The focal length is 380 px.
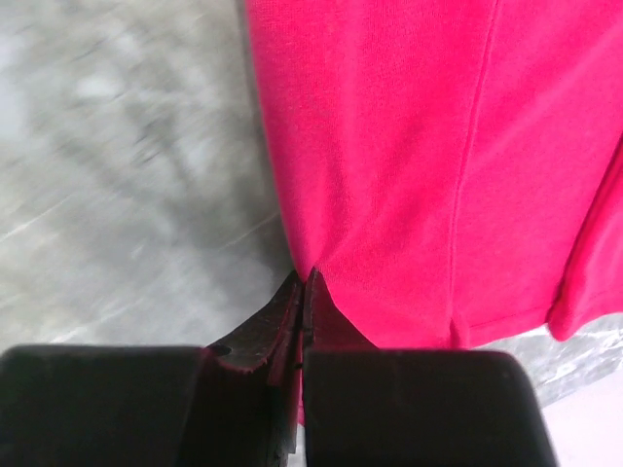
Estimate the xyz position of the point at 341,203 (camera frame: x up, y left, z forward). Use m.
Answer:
(0.010, -0.008, 0.135)

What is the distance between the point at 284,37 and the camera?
0.331ft

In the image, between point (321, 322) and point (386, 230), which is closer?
point (321, 322)

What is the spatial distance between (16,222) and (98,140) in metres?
0.034

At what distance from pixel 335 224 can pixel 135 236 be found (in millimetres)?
67

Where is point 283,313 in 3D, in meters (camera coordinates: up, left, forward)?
(-0.021, 0.009, 0.099)

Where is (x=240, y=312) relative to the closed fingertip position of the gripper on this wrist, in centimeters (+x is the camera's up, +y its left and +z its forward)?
(-1.5, 2.7, 0.7)

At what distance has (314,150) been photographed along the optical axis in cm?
12.1

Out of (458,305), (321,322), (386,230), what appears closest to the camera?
(321,322)

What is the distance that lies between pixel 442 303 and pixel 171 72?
0.504ft

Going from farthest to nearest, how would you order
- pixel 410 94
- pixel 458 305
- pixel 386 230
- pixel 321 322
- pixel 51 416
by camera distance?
1. pixel 458 305
2. pixel 386 230
3. pixel 410 94
4. pixel 321 322
5. pixel 51 416

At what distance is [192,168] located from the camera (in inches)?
4.51

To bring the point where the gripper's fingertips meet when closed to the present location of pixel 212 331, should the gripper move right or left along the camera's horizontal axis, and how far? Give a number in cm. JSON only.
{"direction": "left", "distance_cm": 3.8}

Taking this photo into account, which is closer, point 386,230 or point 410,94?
point 410,94

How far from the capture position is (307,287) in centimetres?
12.3

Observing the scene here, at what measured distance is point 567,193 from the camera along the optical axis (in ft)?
0.588

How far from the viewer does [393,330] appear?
18.7 centimetres

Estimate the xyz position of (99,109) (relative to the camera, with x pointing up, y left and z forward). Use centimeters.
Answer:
(3.1, 5.6, 9.7)

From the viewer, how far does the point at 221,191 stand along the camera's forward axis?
122 millimetres

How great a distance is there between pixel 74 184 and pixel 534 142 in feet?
0.542

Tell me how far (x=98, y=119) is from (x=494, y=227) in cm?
16.0

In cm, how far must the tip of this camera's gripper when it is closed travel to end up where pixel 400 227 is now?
4.3

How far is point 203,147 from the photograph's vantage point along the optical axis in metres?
0.112

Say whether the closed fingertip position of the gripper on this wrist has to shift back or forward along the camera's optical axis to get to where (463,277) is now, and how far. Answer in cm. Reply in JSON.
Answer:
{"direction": "forward", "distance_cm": 3.9}

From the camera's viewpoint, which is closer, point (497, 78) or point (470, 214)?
point (497, 78)

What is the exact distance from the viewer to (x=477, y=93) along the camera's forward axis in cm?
13.1

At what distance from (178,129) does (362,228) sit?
0.074 metres
